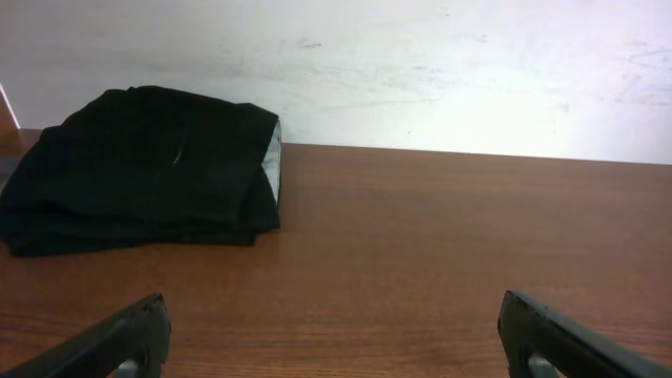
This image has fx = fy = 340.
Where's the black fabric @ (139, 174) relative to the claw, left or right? left
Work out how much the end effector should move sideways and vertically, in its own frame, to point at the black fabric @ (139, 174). left: 22.9 cm / down: 8.4 cm
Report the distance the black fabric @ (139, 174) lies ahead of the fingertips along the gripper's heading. approx. 28.6 cm
